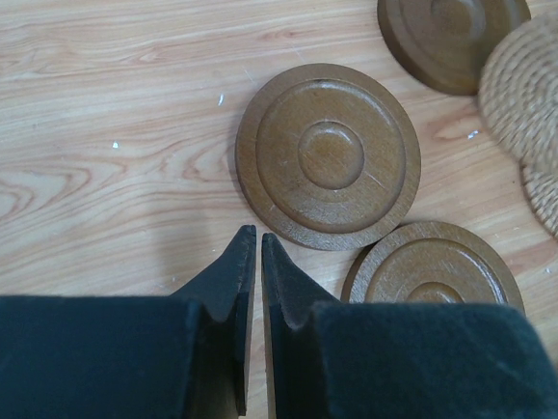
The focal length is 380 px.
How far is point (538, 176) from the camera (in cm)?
24.8
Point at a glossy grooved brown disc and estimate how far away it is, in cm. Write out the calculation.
Location: (329, 153)
Edges: (327, 64), (327, 249)
Size in the image = 249 - 64 = 185 px
True size: about 10.9 cm
Distance = focal length * true size / size in the image = 380 * 10.9 / 185 = 22.4 cm
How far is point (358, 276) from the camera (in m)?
0.206
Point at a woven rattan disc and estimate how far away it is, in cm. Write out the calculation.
Location: (519, 95)
Edges: (520, 27), (520, 159)
Size in the image = 159 - 27 = 132 px
True size: about 8.6 cm
Distance = focal length * true size / size in the image = 380 * 8.6 / 132 = 24.8 cm
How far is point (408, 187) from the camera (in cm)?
22.0
